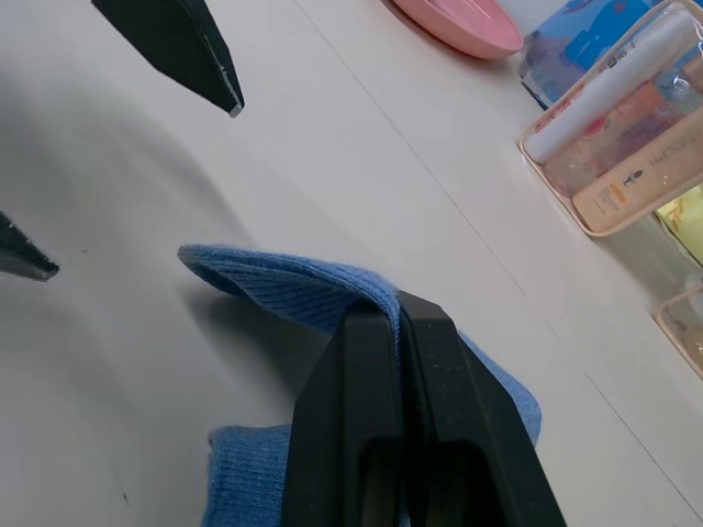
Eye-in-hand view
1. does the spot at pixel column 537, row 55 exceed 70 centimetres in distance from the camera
No
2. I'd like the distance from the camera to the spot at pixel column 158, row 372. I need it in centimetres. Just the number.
12.9
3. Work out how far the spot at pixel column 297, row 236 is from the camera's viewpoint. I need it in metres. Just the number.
0.187
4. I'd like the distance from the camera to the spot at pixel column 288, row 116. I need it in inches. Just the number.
9.1
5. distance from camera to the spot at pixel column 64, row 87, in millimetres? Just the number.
167
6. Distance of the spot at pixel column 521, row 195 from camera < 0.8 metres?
Yes
